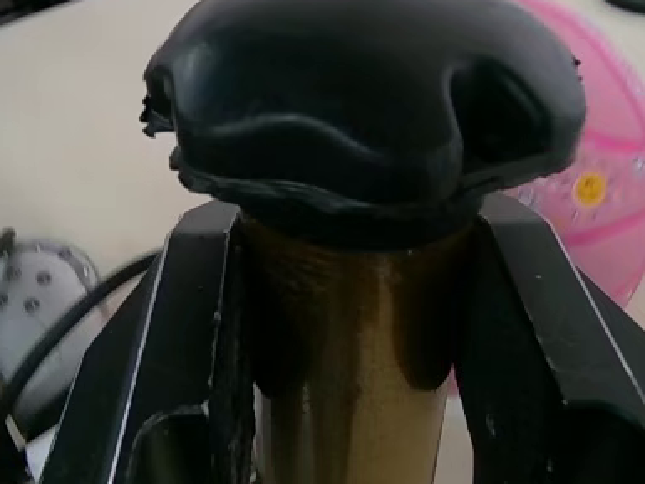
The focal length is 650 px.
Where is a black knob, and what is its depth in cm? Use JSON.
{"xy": [349, 101], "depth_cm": 5.8}
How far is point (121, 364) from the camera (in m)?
0.062
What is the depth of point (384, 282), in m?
0.070
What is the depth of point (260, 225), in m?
0.072
